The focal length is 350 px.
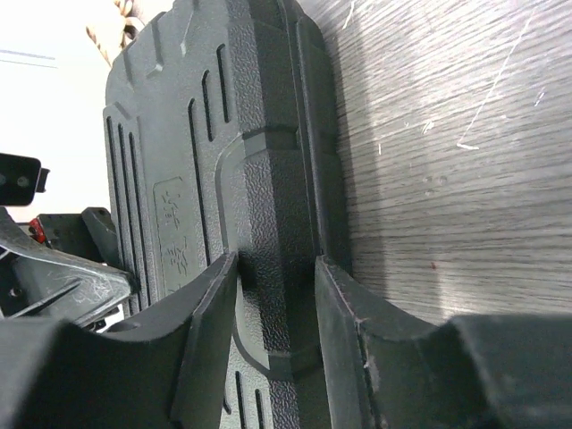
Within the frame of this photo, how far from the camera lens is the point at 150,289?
0.23 meters

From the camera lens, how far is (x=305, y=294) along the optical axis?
5.47 inches

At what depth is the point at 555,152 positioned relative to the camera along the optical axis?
0.11 metres

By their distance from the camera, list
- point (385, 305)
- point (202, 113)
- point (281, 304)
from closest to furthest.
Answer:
point (385, 305)
point (281, 304)
point (202, 113)

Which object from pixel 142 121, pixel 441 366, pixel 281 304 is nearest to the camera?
pixel 441 366

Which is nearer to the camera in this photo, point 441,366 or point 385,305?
point 441,366

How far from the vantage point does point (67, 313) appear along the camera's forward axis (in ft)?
0.72

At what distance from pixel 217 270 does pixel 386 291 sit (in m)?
0.09

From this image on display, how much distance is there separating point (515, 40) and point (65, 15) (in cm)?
55.9

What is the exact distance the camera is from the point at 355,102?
17.1 centimetres

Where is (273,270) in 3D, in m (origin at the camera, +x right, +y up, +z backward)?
(-0.003, -0.020, -0.136)

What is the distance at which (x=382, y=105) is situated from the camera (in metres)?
0.16

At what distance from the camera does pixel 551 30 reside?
4.17 inches

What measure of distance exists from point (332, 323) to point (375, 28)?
13.4cm

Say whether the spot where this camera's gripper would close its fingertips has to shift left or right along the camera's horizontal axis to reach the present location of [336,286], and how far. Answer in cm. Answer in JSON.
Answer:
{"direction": "right", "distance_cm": 1.8}

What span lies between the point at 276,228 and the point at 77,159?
83.9cm

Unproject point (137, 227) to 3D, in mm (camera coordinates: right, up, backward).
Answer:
(-96, -6, -233)

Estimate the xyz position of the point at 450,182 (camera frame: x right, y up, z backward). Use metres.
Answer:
(0.066, 0.014, -0.137)

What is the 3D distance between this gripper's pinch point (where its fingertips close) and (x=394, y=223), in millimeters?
57

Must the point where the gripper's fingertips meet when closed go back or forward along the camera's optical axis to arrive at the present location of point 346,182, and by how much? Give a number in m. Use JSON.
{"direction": "forward", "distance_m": 0.032}

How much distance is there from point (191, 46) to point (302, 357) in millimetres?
148

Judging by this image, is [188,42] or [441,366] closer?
[441,366]

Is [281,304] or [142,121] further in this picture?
[142,121]

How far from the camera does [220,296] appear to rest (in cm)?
10.1

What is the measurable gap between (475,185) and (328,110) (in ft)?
0.25

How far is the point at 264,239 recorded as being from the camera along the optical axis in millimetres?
137

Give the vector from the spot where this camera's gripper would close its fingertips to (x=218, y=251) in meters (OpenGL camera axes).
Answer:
(-0.027, 0.003, -0.012)
